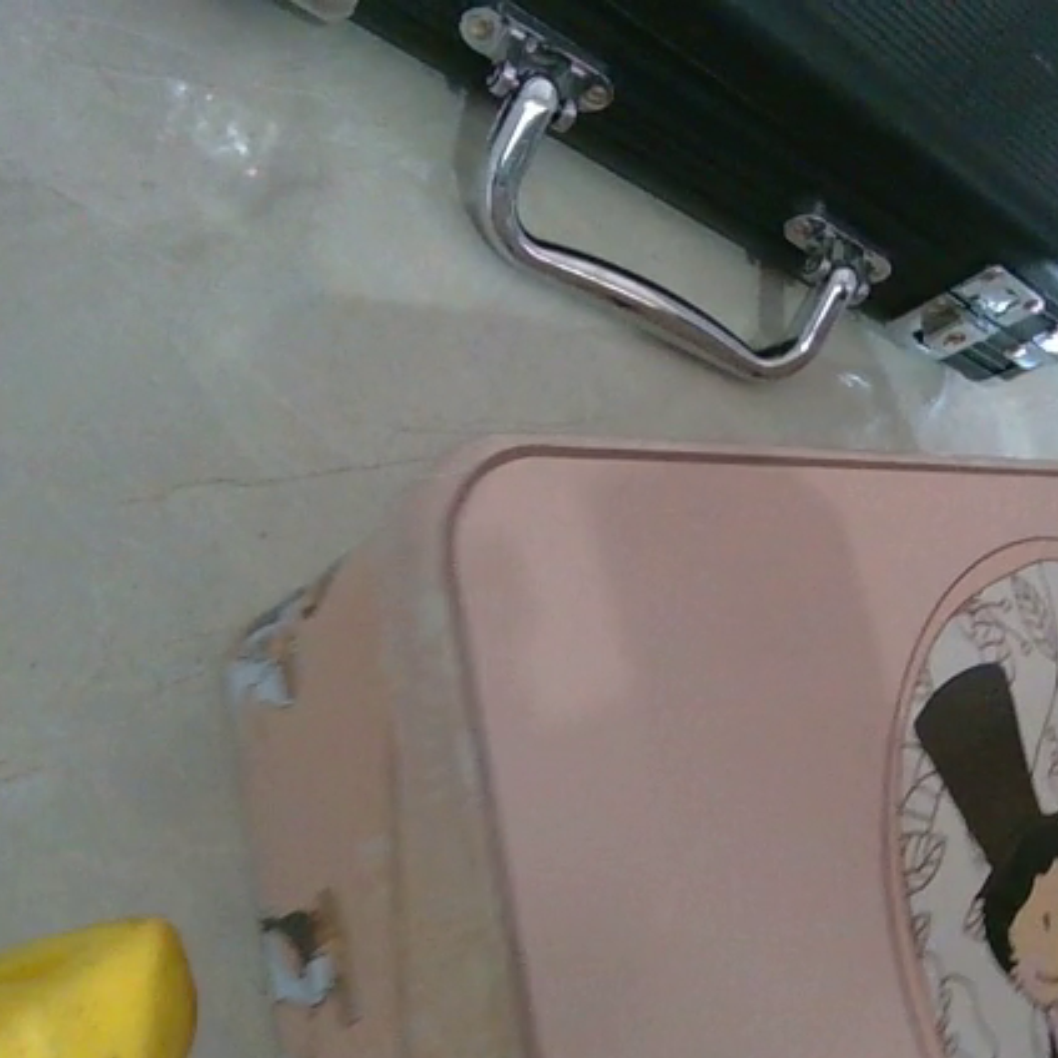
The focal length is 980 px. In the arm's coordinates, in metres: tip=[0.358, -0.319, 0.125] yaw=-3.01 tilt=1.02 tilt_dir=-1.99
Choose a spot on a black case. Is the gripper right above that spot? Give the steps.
Black case: pixel (949, 126)
Going straight down, the gripper lands at: (587, 972)
Offset right in the picture ≈ 0.110 m
Offset up in the picture ≈ 0.196 m
Picture right, in the arm's axes = (cos(yaw), sin(yaw)) = (cos(-3.01), sin(-3.01)) = (-0.991, -0.131)
Picture up, in the arm's axes = (-sin(yaw), cos(yaw)) = (0.131, -0.991)
Move = offset right × picture right + offset up × picture up = 0.110 × (-0.991, -0.131) + 0.196 × (0.131, -0.991) = (-0.083, -0.209) m
New position = tip + move = (0.358, -0.319) + (-0.083, -0.209) = (0.275, -0.528) m
Distance to move = √((-0.083)² + (-0.209)²) = 0.225 m
Lined up (within 0.02 m)? 0.225 ≥ 0.02, so no
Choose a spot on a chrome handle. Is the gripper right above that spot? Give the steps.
Chrome handle: pixel (844, 268)
Going straight down, the gripper lands at: (587, 972)
Offset right in the picture ≈ 0.110 m
Offset up in the picture ≈ 0.175 m
Picture right, in the arm's axes = (cos(yaw), sin(yaw)) = (cos(-3.01), sin(-3.01)) = (-0.991, -0.131)
Picture up, in the arm's axes = (-sin(yaw), cos(yaw)) = (0.131, -0.991)
Move = offset right × picture right + offset up × picture up = 0.110 × (-0.991, -0.131) + 0.175 × (0.131, -0.991) = (-0.086, -0.188) m
New position = tip + move = (0.358, -0.319) + (-0.086, -0.188) = (0.272, -0.507) m
Distance to move = √((-0.086)² + (-0.188)²) = 0.207 m
Lined up (within 0.02 m)? 0.207 ≥ 0.02, so no
